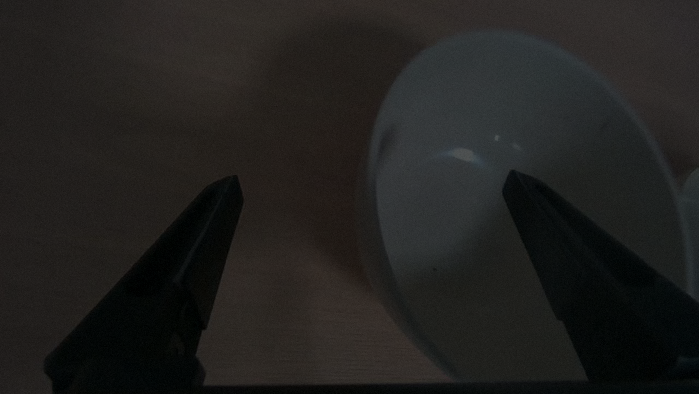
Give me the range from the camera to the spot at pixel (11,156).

Roughly 0.133 meters.

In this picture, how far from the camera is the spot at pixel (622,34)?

Roughly 0.240 meters.

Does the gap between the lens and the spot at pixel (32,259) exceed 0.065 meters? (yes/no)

Yes.

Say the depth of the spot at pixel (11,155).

Roughly 0.133 meters.

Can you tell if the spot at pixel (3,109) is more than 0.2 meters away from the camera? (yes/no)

No.

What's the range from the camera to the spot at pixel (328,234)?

Roughly 0.165 meters.

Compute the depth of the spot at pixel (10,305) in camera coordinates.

Roughly 0.124 meters.

